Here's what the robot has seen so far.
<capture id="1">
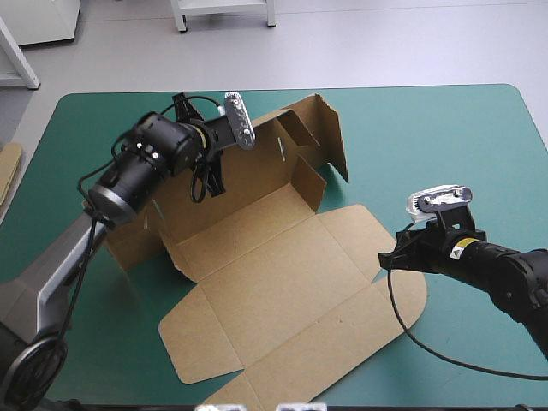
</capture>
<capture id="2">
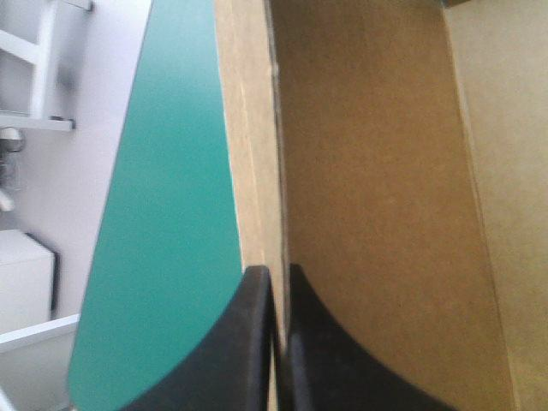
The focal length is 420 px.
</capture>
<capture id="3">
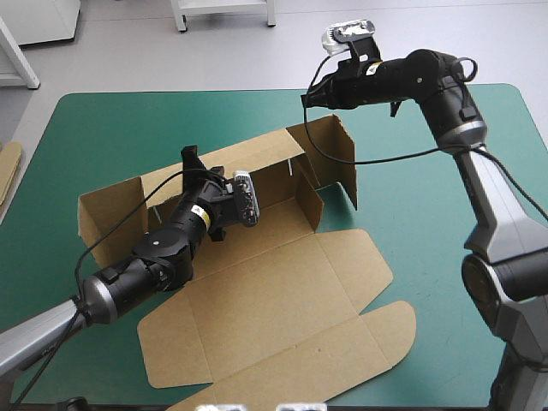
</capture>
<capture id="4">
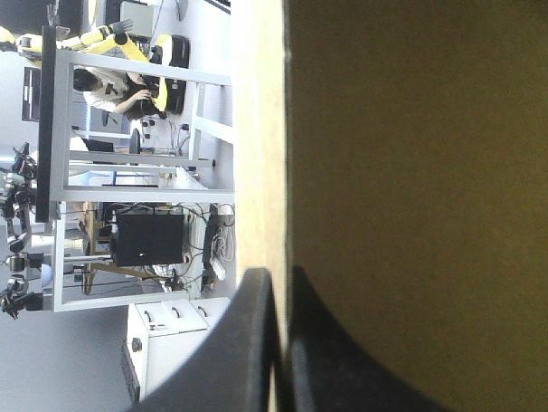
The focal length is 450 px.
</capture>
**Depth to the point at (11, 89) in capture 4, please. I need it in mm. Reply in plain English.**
The point at (11, 89) in capture 4 lies at roughly 4360 mm from the camera.

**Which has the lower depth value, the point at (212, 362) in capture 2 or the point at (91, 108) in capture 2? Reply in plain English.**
Depth-wise, of the point at (212, 362) in capture 2 and the point at (91, 108) in capture 2, the nearer is the point at (212, 362) in capture 2.

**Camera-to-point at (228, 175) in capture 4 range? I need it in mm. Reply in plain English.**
The point at (228, 175) in capture 4 sits 3093 mm from the camera.

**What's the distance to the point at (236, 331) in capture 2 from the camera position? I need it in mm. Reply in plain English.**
The point at (236, 331) in capture 2 appears at a camera distance of 83 mm.

